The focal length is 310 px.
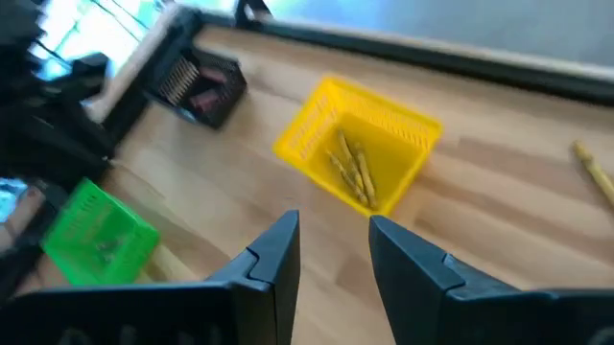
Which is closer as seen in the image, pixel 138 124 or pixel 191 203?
pixel 191 203

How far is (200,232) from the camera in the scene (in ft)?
1.39

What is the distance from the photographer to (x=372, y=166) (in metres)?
0.36

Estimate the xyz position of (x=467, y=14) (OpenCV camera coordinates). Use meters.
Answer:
(0.705, -0.717, 1.399)

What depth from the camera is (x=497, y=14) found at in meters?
1.34

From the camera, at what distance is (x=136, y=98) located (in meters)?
0.57

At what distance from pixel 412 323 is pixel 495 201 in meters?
0.28

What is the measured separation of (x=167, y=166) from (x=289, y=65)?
0.824 feet

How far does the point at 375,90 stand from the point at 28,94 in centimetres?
36.1

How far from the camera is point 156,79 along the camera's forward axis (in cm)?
51.0

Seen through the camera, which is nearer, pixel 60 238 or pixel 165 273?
pixel 165 273

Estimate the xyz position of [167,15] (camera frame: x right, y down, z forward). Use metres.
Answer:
(-0.299, -0.324, 0.637)

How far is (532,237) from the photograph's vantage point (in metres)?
0.28

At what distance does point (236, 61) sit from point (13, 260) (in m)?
0.48

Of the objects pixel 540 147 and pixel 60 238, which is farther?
pixel 60 238

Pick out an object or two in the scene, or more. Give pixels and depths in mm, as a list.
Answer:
- yellow bin (360, 152): 366 mm
- black bin (200, 86): 536 mm

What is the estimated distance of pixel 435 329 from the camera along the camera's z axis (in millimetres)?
63

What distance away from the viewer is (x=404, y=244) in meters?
0.08
